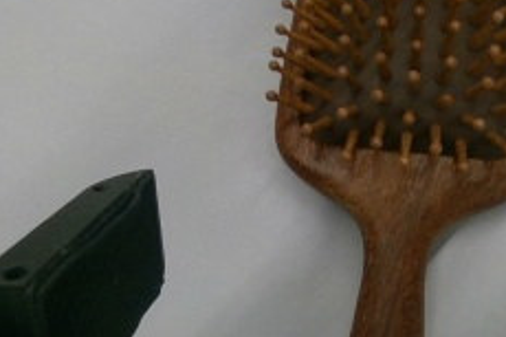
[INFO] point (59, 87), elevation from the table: 0 centimetres
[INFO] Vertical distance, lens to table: 15 centimetres
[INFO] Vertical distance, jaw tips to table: 4 centimetres
